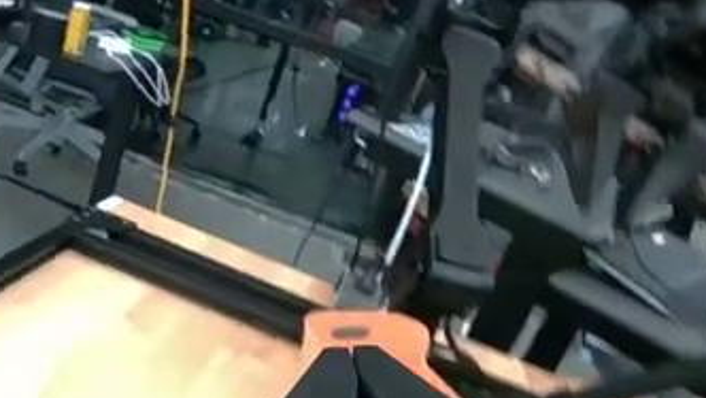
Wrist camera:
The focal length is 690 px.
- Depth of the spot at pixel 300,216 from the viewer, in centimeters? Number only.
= 368.1
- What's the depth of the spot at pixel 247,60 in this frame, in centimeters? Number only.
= 379.0
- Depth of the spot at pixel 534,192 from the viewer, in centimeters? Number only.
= 108.5
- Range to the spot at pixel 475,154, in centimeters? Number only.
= 60.4
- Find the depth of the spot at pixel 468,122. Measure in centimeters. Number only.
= 60.5
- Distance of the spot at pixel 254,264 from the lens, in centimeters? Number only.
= 82.6
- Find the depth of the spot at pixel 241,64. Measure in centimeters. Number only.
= 379.7
